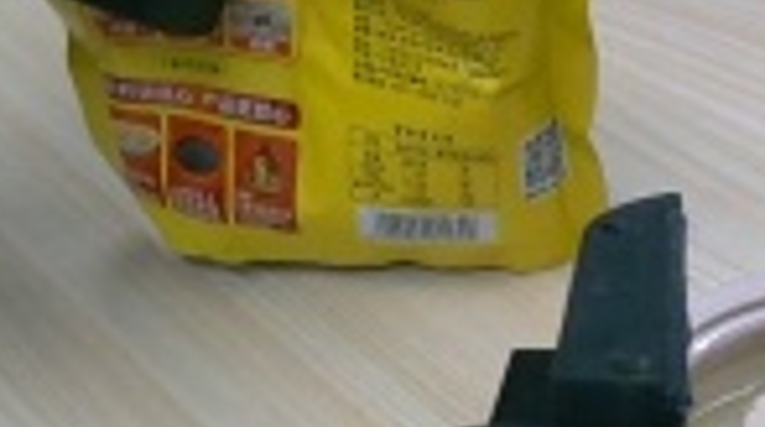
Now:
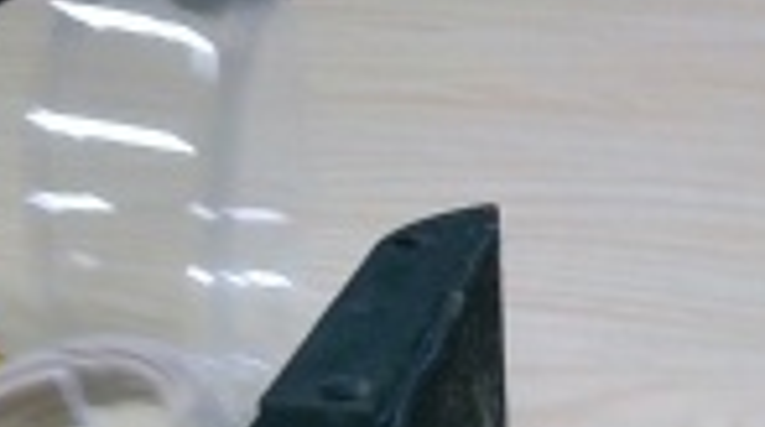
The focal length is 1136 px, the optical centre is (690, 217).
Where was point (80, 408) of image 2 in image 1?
out of view
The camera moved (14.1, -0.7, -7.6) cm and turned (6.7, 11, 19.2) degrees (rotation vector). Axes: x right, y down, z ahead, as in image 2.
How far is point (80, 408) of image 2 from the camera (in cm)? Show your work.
Same point in image 1: out of view, so can't triangulate
Depth by eye ≈ 23.6 cm
